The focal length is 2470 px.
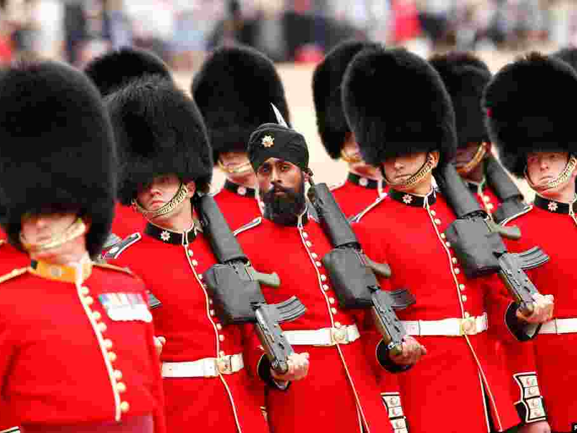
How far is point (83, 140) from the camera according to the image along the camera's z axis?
22.0 ft

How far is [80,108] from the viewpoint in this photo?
265 inches

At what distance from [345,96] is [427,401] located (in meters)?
1.94

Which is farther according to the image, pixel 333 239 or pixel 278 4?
pixel 278 4

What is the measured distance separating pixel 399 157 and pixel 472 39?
904 inches

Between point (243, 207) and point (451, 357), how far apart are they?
2.32 m

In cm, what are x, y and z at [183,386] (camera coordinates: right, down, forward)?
(-34, 56, 813)

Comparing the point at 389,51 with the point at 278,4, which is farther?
the point at 278,4

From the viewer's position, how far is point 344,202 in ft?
37.8

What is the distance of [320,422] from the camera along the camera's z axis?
8587mm

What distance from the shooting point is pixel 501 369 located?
9380mm

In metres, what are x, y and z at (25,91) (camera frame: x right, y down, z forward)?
(-0.69, -0.33, 6.53)

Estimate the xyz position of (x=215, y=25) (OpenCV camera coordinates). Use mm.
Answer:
(-842, -2186, 28355)

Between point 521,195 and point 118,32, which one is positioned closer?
point 521,195

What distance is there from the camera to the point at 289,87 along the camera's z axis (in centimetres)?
2519

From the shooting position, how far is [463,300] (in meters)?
9.25

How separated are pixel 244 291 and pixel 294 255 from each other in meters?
0.66

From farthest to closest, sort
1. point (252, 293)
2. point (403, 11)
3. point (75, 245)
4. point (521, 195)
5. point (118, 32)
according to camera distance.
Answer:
point (403, 11) → point (118, 32) → point (521, 195) → point (252, 293) → point (75, 245)

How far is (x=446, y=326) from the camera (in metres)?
9.16

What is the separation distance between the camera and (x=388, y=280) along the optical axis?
9205mm

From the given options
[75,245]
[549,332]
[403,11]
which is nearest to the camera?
[75,245]

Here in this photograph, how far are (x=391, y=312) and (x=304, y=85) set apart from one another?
53.8 ft

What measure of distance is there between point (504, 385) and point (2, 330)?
133 inches
